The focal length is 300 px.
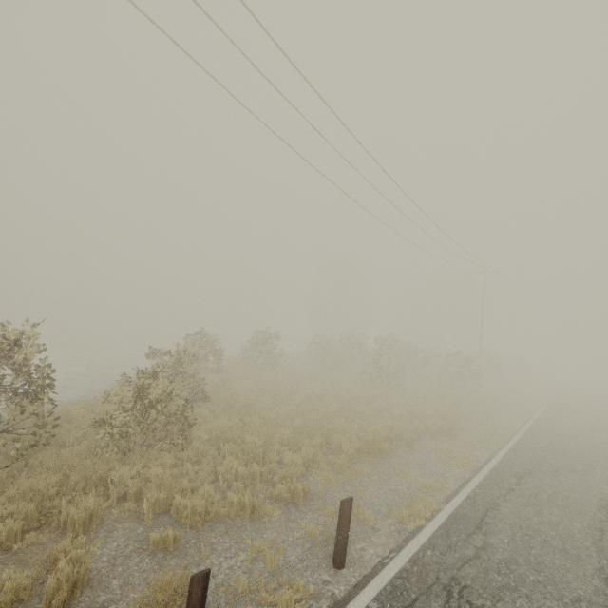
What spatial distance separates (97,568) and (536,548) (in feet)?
23.1

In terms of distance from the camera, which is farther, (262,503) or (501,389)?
(501,389)

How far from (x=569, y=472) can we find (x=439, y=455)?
3.87 metres

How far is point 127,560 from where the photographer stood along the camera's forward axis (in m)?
4.23

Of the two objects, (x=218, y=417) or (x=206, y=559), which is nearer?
(x=206, y=559)

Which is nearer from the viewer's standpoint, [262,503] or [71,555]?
[71,555]

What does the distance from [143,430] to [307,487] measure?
4.46 m

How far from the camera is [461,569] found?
4676mm

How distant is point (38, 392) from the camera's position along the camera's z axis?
20.0 ft

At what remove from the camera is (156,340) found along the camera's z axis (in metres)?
33.8

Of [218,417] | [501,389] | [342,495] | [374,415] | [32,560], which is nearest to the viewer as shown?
[32,560]

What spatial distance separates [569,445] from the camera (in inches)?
483

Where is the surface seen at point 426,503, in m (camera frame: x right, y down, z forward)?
(2.69, 4.38, 6.69)

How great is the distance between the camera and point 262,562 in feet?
14.8

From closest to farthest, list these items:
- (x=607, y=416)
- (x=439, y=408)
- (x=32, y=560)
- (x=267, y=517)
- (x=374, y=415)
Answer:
(x=32, y=560), (x=267, y=517), (x=374, y=415), (x=439, y=408), (x=607, y=416)

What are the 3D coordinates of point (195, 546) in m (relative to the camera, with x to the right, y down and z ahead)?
(-1.66, 3.71, 4.65)

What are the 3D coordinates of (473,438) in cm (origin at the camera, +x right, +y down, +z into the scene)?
(660, 523, 1183)

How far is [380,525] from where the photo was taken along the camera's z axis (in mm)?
5770
